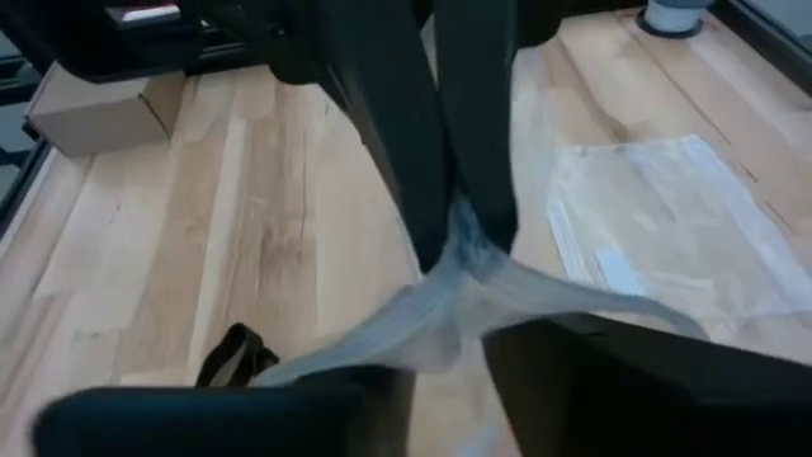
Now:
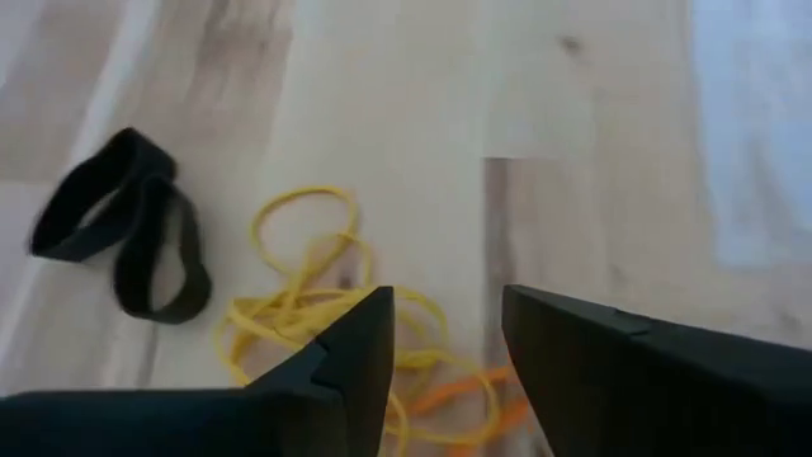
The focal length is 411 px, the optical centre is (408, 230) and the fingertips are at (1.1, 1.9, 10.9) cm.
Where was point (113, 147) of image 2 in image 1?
[230, 334]
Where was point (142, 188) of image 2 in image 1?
[254, 356]
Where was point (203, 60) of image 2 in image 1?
[263, 270]
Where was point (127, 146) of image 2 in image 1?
[239, 333]
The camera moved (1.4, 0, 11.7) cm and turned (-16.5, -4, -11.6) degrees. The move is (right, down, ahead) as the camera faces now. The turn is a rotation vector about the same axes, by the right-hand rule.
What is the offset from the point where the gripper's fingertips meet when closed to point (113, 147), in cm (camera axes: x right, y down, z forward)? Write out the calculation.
Same point in image 1: (230, 334)
Lens distortion: small
With the camera's turn undone = (230, 334) rotated by (16.5, 4, 11.6) degrees = (261, 180)
Shift in x = 261 − 113 = 148 px
Pixels from centre = 261 − 408 = -147 px
Depth = (focal length × move right − pixels from centre × move ahead) ÷ shift = (411 × 1.4 − (-147) × 11.7) ÷ 148 = (575.4 − (-1719.9)) ÷ 148 = 2295.3 ÷ 148 = 15.5 cm
Right of the camera = (x − centre x) × depth ÷ focal length = (113 − 408) × 15.5 ÷ 411 = -11.1 cm
Down from the camera = (y − centre y) × depth ÷ focal length = (147 − 230) × 15.5 ÷ 411 = -3.1 cm
Offset = (right, down, depth) − fingertips = (-11.1, -3.1, 15.5) − (1.1, 1.9, 10.9) = (-12.2, -5.0, 4.6) cm
If I closed now, would that point be between the fingertips? no
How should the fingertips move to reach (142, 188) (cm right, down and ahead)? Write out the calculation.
Same point in image 1: (254, 356)
Lens distortion: small
With the camera's turn undone = (254, 356) rotated by (16.5, 4, 11.6) degrees = (281, 205)
Shift in x = 281 − 142 = 139 px
Pixels from centre = 281 − 408 = -127 px
Depth = (focal length × move right − pixels from centre × move ahead) ÷ shift = (411 × 1.4 − (-127) × 11.7) ÷ 139 = (575.4 − (-1485.9)) ÷ 139 = 2061.3 ÷ 139 = 14.8 cm
Right of the camera = (x − centre x) × depth ÷ focal length = (142 − 408) × 14.8 ÷ 411 = -9.6 cm
Down from the camera = (y − centre y) × depth ÷ focal length = (188 − 230) × 14.8 ÷ 411 = -1.5 cm
Offset = (right, down, depth) − fingertips = (-9.6, -1.5, 14.8) − (1.1, 1.9, 10.9) = (-10.7, -3.4, 3.9) cm
If I closed now, would that point be between the fingertips? no
